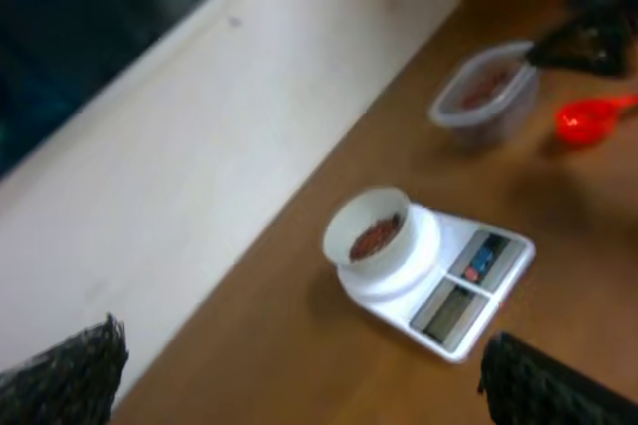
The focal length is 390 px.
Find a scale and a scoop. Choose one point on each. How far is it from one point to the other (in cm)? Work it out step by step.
Scale: pixel (436, 295), depth: about 41.3 cm
Scoop: pixel (586, 117), depth: about 45.7 cm
Offset in the image plane: about 28.3 cm
Depth offset = 45.7 - 41.3 = 4.4 cm
Total distance = sqrt(offset in the image plane^2 + depth offset^2) = sqrt(28.3^2 + 4.4^2) = 28.6 cm
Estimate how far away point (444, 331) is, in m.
0.383
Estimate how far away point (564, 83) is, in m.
0.560
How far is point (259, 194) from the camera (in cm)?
79.7
